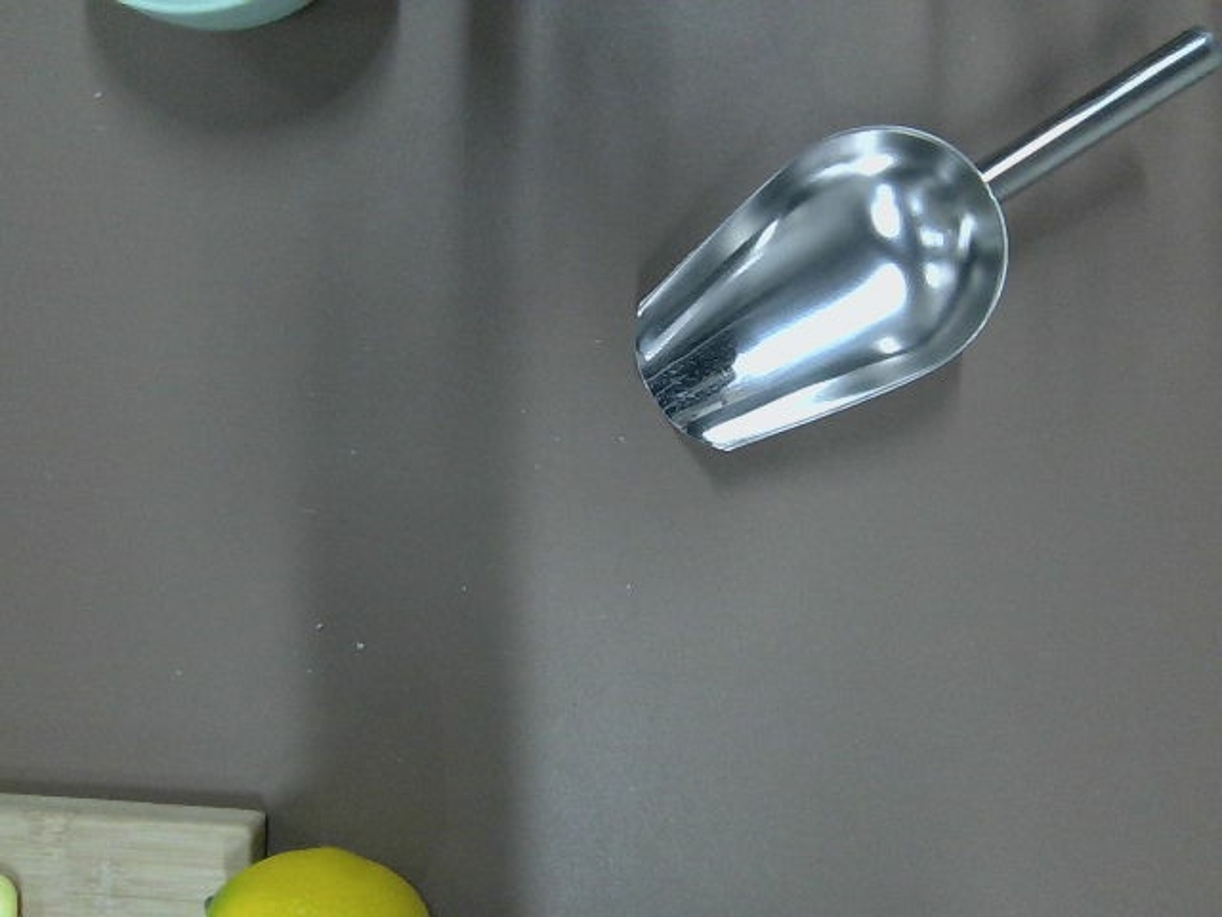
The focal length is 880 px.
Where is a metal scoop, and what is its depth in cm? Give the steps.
Location: (854, 276)
Edge pixels: (888, 126), (984, 319)
Size in the image = √((984 − 888)² + (319 − 126)²) = 216 px
Physical size ≈ 8.3 cm
Distance from the camera = focal length × physical size / size in the image = 880 × 8.3 / 216 = 33.8 cm
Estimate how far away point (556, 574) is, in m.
0.38
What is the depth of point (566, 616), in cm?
37.6
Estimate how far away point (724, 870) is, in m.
0.38
